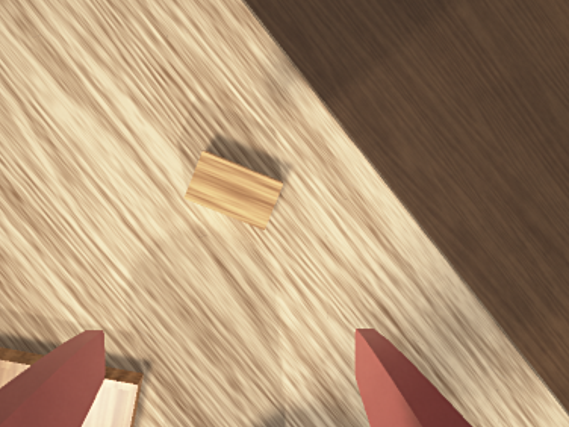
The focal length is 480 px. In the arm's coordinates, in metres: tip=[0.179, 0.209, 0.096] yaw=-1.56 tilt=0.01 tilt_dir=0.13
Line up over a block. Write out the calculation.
Block: at (233, 190)
Going straight down, the gripper lands at: (244, 251)
Error right in the picture: about -0.006 m
Error up in the picture: about 0.042 m
Picture right, in the arm's axes = (cos(yaw), sin(yaw)) = (cos(-1.56), sin(-1.56)) = (0.011, -1.000)
Picture up, in the arm's axes = (-sin(yaw), cos(yaw)) = (1.000, 0.011)
Move = error right * picture right + error up * picture up = -0.006 * (0.011, -1.000) + 0.042 * (1.000, 0.011) = (0.042, 0.006) m
Target = tip + move = (0.179, 0.209) + (0.042, 0.006) = (0.221, 0.215) m
Distance to move = sqrt(0.042^2 + 0.006^2) = 0.042 m
Lined up before moving (within 0.02 m)? 0.042 >= 0.02, so no
